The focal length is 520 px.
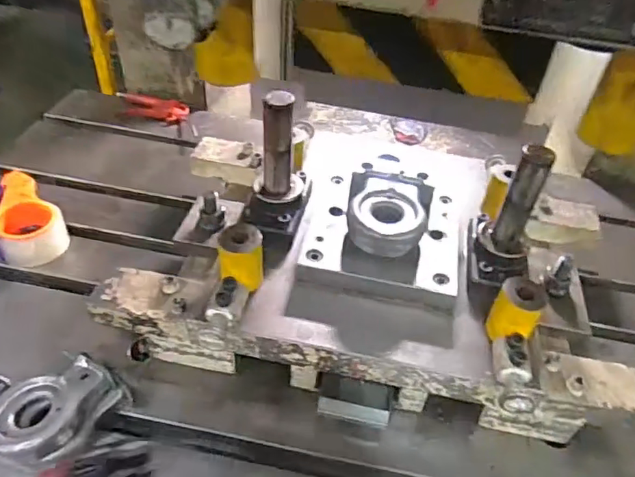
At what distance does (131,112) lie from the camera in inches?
43.56

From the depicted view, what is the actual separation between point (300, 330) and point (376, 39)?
12.97 inches

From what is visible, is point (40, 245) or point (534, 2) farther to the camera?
point (40, 245)

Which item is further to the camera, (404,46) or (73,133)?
(73,133)

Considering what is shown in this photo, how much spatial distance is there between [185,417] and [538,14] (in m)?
0.560

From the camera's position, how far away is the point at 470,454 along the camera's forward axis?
610mm

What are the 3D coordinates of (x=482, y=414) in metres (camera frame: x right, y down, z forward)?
(0.203, 0.216, 0.622)

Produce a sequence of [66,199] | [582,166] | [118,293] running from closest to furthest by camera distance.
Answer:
[118,293]
[66,199]
[582,166]

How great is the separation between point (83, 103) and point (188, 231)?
21.18 inches

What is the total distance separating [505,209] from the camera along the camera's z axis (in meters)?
0.633

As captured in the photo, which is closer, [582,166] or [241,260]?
[241,260]

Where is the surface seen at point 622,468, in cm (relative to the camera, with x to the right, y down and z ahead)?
(37.4, 28.2, 61.3)

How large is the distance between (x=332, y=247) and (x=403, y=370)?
0.176 meters

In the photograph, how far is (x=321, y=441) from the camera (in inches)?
24.36

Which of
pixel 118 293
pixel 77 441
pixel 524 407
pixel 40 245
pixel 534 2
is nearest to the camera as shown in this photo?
pixel 534 2

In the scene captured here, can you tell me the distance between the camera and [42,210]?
0.804 m

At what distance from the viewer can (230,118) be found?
106.3cm

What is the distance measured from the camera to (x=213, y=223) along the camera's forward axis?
751 millimetres

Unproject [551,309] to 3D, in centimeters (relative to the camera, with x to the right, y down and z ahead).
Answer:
(31.9, 9.7, 68.8)

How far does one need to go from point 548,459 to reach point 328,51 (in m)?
0.541

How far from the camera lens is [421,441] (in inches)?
24.23

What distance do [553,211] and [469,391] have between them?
1.211 ft

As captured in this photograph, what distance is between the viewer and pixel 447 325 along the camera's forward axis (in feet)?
2.018
